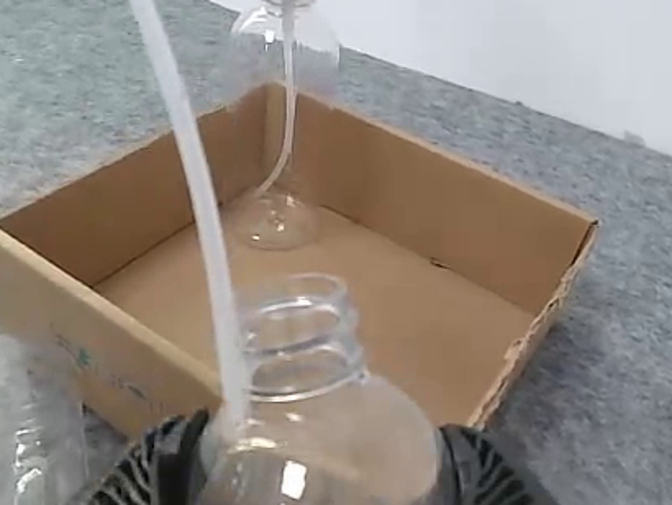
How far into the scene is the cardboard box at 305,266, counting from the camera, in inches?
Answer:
It's 12.4 in away.
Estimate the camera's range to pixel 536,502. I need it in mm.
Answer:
About 95 mm from the camera.
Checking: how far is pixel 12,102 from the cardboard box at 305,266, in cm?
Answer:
Best guess: 18.7 cm.
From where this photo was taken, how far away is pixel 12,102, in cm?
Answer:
Close to 38.6 cm.
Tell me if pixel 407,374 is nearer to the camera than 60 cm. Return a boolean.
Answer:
true
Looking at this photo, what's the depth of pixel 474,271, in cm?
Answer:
The camera is 31.5 cm from pixel 474,271.
